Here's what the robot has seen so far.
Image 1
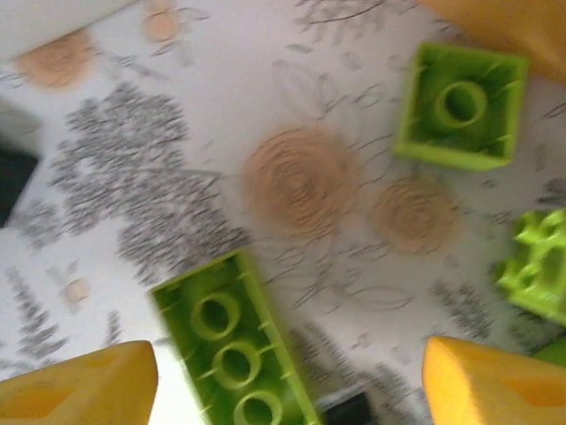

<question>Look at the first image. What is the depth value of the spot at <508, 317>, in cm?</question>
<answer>13.2 centimetres.</answer>
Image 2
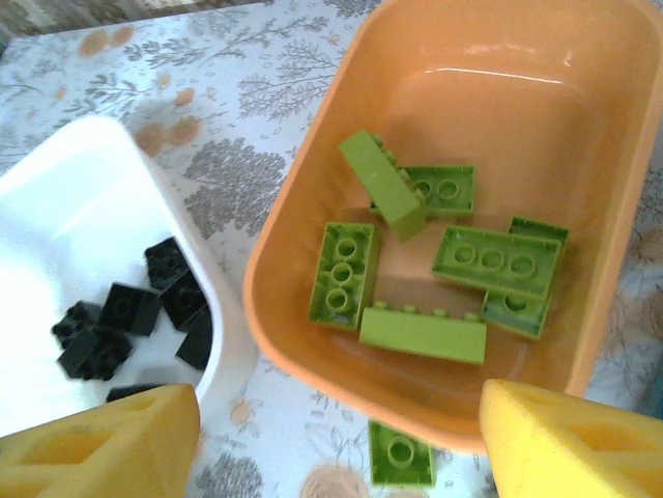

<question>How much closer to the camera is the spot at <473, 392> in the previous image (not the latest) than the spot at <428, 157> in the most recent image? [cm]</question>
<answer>20.5 centimetres.</answer>
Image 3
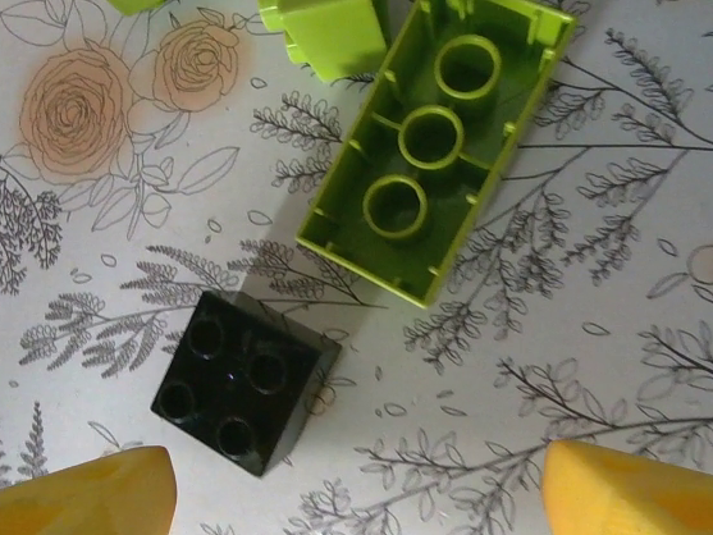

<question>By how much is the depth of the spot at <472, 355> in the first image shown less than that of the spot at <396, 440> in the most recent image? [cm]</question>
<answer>4.3 centimetres.</answer>
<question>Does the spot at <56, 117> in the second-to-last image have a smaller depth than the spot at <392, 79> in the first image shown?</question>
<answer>No.</answer>
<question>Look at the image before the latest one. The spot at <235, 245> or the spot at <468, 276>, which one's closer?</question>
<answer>The spot at <468, 276>.</answer>
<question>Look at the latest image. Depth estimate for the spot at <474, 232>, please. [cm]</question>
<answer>12.1 centimetres.</answer>
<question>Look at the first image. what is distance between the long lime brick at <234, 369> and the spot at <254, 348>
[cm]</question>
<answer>1.0 centimetres.</answer>
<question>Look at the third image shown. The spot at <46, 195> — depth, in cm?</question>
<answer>14.9 centimetres.</answer>
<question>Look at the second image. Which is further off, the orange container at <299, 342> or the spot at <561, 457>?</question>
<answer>The orange container at <299, 342>.</answer>
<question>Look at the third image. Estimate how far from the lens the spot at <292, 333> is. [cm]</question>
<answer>11.2 centimetres.</answer>
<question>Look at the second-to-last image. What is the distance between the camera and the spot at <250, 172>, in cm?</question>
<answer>32.0 centimetres.</answer>
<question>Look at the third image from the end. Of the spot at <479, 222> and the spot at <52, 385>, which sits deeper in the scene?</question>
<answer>The spot at <479, 222>.</answer>
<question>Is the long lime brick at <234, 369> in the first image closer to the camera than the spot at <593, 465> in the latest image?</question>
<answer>No.</answer>
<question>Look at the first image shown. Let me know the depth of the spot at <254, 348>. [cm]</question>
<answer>12.0 centimetres.</answer>
